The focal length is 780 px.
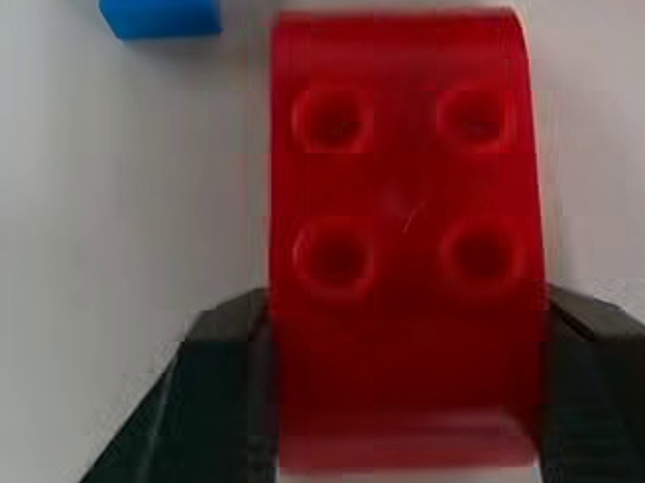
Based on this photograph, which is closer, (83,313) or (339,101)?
(339,101)

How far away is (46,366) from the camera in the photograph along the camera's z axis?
0.371ft

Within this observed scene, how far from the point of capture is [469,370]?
83 mm

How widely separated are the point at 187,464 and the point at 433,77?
51mm

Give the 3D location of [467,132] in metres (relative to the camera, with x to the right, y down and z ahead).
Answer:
(0.016, -0.012, 0.088)

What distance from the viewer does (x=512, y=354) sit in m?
0.08

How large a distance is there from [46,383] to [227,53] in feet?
0.18

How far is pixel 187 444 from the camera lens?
67 millimetres

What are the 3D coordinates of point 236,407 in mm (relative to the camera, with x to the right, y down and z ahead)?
(-7, 15, 69)

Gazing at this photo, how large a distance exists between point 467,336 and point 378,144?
24 mm

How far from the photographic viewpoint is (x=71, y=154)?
120 mm

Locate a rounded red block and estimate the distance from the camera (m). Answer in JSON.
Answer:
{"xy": [408, 224], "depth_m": 0.085}

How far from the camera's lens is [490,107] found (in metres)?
0.09

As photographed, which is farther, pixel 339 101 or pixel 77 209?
pixel 77 209

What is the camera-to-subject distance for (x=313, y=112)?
8.9 cm

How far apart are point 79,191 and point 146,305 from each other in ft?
0.07

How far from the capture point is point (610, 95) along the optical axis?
0.373ft
